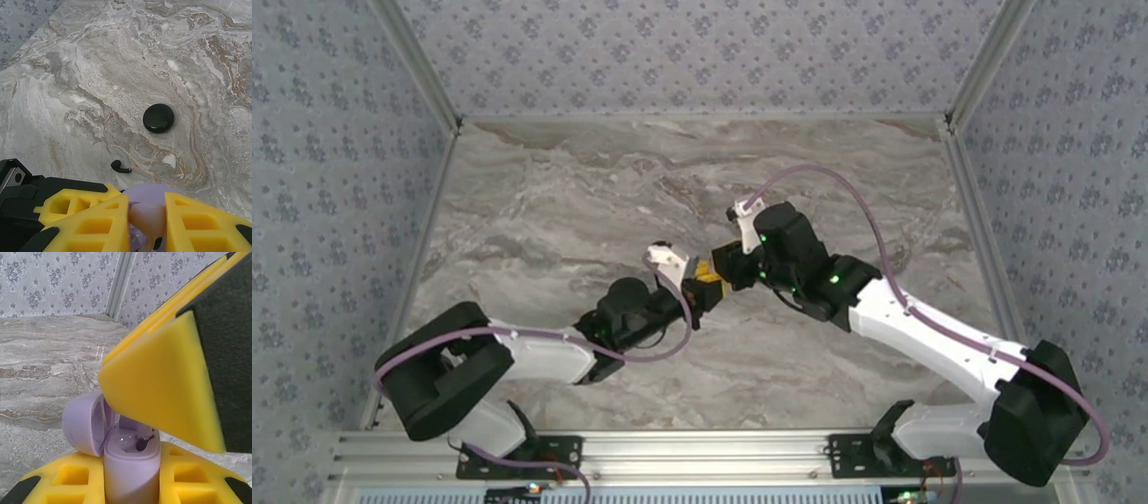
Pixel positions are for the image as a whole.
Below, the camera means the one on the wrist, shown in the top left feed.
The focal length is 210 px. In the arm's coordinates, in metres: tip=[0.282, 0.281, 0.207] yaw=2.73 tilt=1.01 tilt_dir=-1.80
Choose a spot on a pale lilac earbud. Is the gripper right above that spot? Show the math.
Pale lilac earbud: pixel (146, 216)
Spot straight below the gripper: (147, 203)
Error right in the picture ≈ 0.002 m
Error up in the picture ≈ -0.007 m
Picture right, in the arm's axes = (cos(yaw), sin(yaw)) = (cos(2.73), sin(2.73)) = (-0.916, 0.400)
Picture up, in the arm's axes = (-sin(yaw), cos(yaw)) = (-0.400, -0.916)
Move = error right · picture right + error up · picture up = 0.002 · (-0.916, 0.400) + (-0.007) · (-0.400, -0.916) = (0.001, 0.007) m
Target = tip + move = (0.282, 0.281) + (0.001, 0.007) = (0.283, 0.288) m
Length of the move = √(0.001² + 0.007²) = 0.007 m
Lined up (within 0.02 m)? 0.007 < 0.02, so yes
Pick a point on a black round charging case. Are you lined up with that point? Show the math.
Black round charging case: pixel (159, 118)
Spot straight below the gripper: (147, 203)
Error right in the picture ≈ -0.026 m, after correcting for the viewing angle (in raw pixels, the point is right of the landing spot)
Error up in the picture ≈ 0.149 m
Picture right, in the arm's axes = (cos(yaw), sin(yaw)) = (cos(2.73), sin(2.73)) = (-0.916, 0.400)
Picture up, in the arm's axes = (-sin(yaw), cos(yaw)) = (-0.400, -0.916)
Move = error right · picture right + error up · picture up = -0.026 · (-0.916, 0.400) + 0.149 · (-0.400, -0.916) = (-0.036, -0.147) m
Target = tip + move = (0.282, 0.281) + (-0.036, -0.147) = (0.246, 0.134) m
Length of the move = √((-0.036)² + (-0.147)²) = 0.151 m
Lined up (within 0.02 m)? 0.151 ≥ 0.02, so no
